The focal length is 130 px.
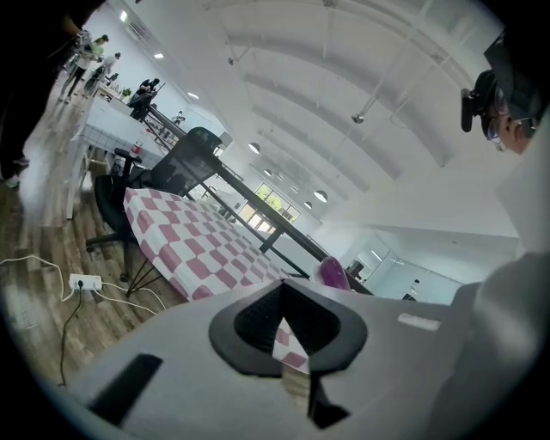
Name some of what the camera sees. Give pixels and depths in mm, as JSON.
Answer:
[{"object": "office chair", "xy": [181, 168], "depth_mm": 863}, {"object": "table", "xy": [198, 250], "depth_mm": 472}]

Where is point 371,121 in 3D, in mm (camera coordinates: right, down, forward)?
(1976, -2063, 2004)

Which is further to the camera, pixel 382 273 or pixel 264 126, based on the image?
pixel 264 126

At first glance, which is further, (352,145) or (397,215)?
(352,145)

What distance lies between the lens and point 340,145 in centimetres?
321.1

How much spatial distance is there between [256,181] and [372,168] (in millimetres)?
4776

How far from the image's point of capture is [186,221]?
22.16 inches

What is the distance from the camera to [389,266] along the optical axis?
10.534 ft

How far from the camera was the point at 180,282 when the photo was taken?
1.112 ft

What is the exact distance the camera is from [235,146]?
5.431 meters

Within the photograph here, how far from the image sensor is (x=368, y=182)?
11.443ft

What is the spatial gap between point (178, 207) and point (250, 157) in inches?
237.25

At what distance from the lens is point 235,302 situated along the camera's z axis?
0.072 metres

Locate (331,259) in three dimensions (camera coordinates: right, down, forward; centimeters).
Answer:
(11.5, 8.8, 26.4)

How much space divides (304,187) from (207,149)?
5.378 m

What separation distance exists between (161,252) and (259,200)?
77.5 centimetres

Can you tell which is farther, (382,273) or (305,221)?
(305,221)

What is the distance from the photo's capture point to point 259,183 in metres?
6.074
